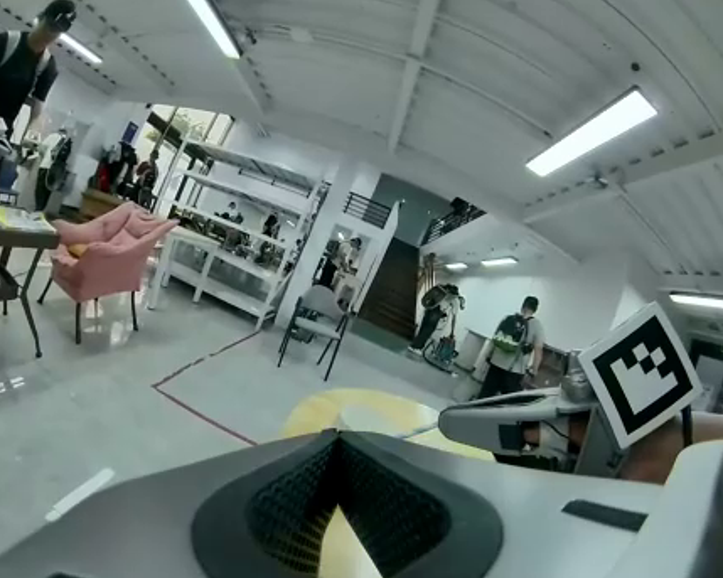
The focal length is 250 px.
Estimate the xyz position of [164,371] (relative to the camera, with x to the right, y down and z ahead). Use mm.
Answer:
(-1232, 505, 1272)

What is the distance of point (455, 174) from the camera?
3.368m

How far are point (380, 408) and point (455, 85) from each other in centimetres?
268.4

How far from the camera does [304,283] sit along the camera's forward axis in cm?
332.3

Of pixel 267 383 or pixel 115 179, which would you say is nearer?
pixel 267 383

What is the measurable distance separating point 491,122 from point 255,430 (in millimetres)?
3286

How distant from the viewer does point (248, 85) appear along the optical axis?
2608 millimetres

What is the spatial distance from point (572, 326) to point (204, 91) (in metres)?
6.760

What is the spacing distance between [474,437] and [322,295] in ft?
7.974

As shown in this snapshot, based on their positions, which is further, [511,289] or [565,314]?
[511,289]

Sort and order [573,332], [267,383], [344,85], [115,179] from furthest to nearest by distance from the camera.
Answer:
[115,179], [573,332], [344,85], [267,383]

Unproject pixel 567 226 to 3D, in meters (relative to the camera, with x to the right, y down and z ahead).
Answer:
(2.937, -0.929, 3.139)

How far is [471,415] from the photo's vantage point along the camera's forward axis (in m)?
0.193

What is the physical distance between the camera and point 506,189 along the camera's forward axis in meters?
3.251

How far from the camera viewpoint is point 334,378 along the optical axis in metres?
2.483

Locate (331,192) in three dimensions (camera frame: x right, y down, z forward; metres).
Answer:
(-0.395, -1.309, 3.352)

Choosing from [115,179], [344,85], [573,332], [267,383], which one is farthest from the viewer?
[115,179]

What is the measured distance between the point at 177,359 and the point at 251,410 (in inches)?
25.93

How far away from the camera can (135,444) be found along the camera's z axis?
2.395ft

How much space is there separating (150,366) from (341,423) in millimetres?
1653

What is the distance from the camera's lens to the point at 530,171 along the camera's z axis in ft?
8.604

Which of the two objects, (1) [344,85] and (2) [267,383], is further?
(1) [344,85]

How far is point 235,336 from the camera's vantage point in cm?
229.0
